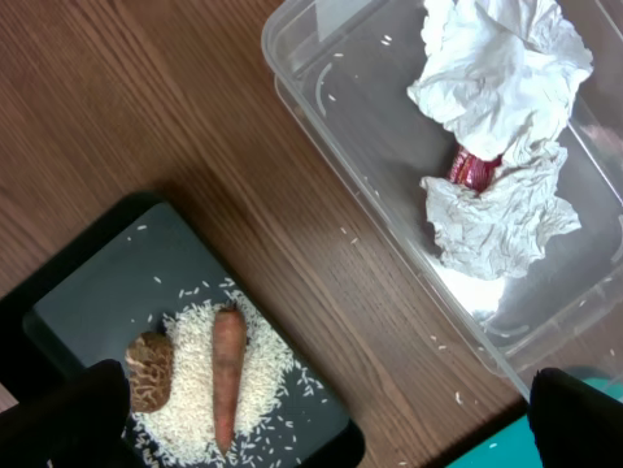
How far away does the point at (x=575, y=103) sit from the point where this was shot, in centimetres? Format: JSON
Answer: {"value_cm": 32.2}
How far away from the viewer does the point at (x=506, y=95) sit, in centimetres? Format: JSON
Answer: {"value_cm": 28.2}
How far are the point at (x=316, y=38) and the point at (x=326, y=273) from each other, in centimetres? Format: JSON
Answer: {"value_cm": 17.9}
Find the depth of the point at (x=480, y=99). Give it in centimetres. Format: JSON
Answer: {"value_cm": 29.0}
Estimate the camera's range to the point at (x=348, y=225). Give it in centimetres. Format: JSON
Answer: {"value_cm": 34.7}
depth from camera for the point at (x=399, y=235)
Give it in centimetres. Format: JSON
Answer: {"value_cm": 34.6}
